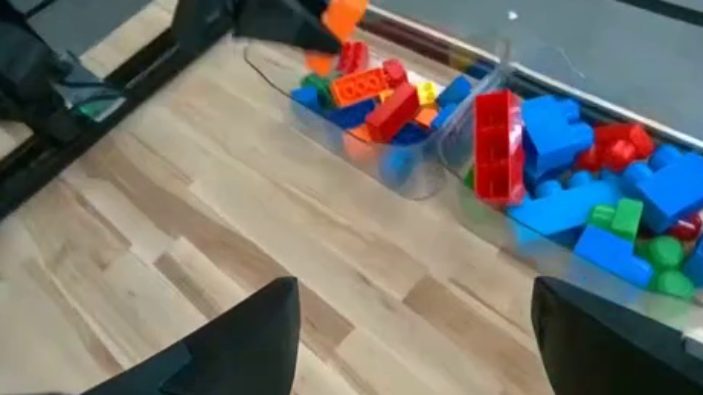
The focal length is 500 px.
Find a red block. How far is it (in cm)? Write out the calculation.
Location: (394, 113)
Opposite edges: (370, 136), (416, 90)
Span in pixels = sqrt((416 - 370)^2 + (136 - 90)^2) = 65 px
True span: about 6.8 cm
Distance = focal length * true span / span in pixels = 500 * 6.8 / 65 = 52.3 cm
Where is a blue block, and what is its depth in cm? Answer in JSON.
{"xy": [604, 249], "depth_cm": 39.1}
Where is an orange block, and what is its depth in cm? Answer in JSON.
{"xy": [357, 87], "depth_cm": 58.0}
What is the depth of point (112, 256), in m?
0.559
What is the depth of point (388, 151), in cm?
52.8
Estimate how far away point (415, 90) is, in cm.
52.7
